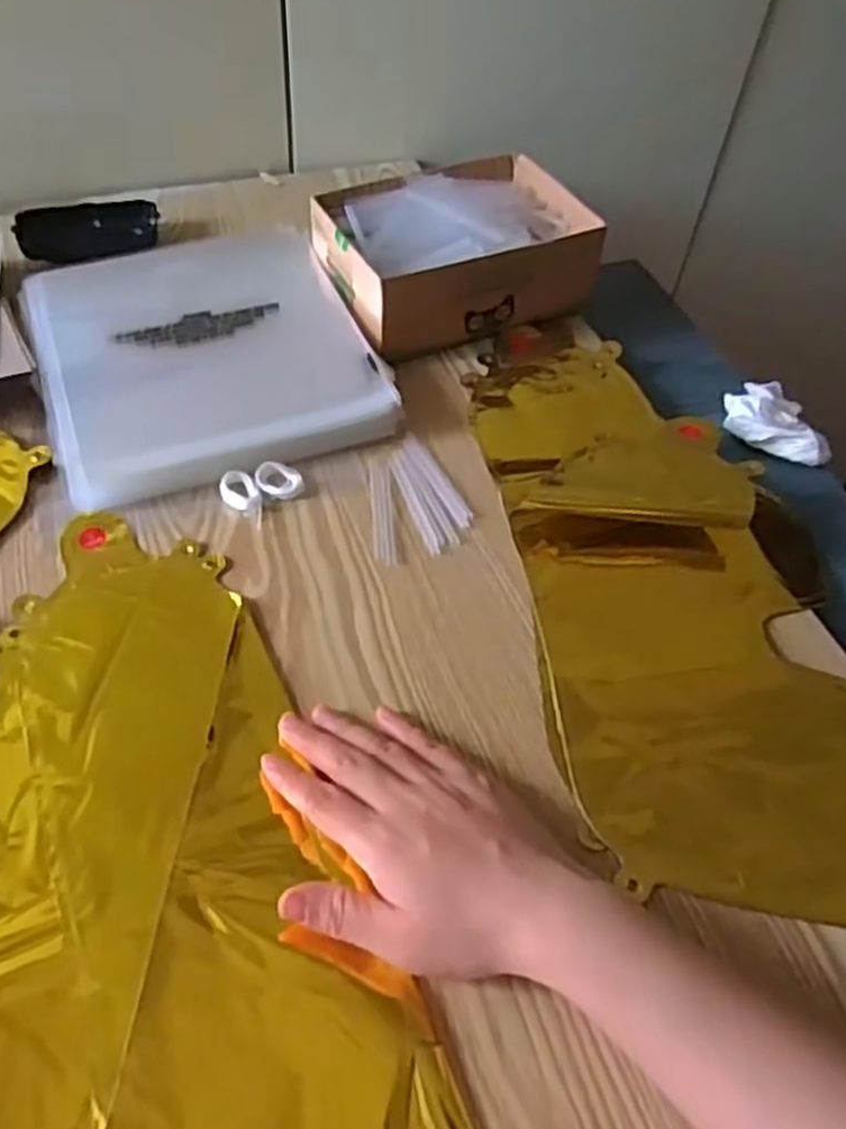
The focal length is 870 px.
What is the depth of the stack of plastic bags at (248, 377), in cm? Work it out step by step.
Edge pixels: (54, 454), (391, 369)
Actual size ≈ 24.1 cm
Size in pixels = √((391 - 54)² + (454 - 369)²) = 348 px
Depth = focal length × actual size / size in pixels = 870 × 24.1 / 348 = 60.2 cm
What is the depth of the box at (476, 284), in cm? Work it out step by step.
Edge pixels: (332, 282), (604, 221)
Actual size ≈ 20.9 cm
Size in pixels = √((604 - 332)² + (282 - 221)²) = 279 px
Depth = focal length × actual size / size in pixels = 870 × 20.9 / 279 = 65.2 cm
